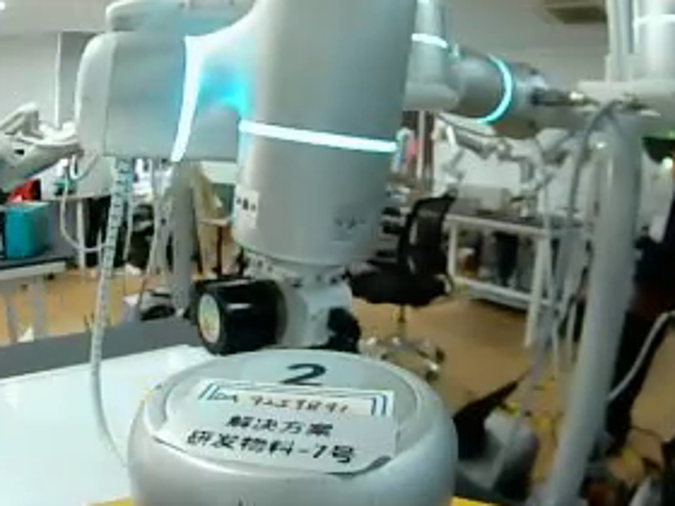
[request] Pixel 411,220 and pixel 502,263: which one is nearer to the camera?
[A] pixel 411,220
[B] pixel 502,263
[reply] A
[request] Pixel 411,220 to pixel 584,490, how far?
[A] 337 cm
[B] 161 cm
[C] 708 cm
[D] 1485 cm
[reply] B
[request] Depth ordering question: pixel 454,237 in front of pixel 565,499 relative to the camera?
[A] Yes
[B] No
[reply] B
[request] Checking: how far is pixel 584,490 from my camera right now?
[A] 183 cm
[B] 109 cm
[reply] B
